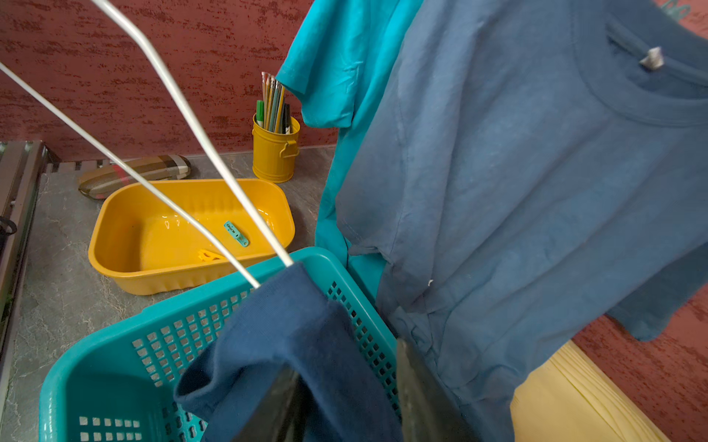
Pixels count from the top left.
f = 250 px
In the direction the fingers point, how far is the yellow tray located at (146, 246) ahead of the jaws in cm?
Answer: 25.4
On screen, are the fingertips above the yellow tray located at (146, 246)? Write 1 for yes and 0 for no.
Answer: 0
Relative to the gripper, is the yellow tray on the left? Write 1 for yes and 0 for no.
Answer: 1
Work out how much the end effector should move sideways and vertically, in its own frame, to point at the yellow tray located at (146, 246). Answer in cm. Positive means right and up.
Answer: (-31.2, -11.9)
